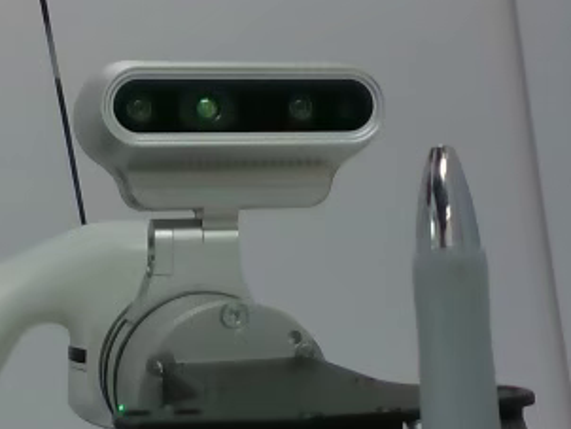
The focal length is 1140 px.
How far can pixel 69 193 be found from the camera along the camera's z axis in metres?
0.88

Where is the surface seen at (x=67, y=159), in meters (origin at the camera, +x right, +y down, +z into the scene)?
(-0.170, -0.043, 0.884)

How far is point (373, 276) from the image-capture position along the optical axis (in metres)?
0.93

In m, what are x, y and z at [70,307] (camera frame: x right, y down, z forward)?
(-0.099, 0.043, 0.522)

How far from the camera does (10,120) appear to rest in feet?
2.85

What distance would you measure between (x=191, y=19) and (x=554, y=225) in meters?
0.33

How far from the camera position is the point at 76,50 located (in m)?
0.88

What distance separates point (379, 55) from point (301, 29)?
6.7cm

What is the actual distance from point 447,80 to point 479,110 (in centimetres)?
3.6

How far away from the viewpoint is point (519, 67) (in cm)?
96.2

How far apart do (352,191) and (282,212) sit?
0.06 metres

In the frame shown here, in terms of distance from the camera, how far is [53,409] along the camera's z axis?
0.88m

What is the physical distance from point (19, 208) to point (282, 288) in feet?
0.71

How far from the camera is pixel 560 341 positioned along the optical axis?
0.96 m

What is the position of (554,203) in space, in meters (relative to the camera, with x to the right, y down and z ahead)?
(0.213, -0.008, 0.938)

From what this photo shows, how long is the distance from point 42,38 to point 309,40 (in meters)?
0.21

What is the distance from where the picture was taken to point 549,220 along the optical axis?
95.0cm

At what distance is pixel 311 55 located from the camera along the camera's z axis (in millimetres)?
922
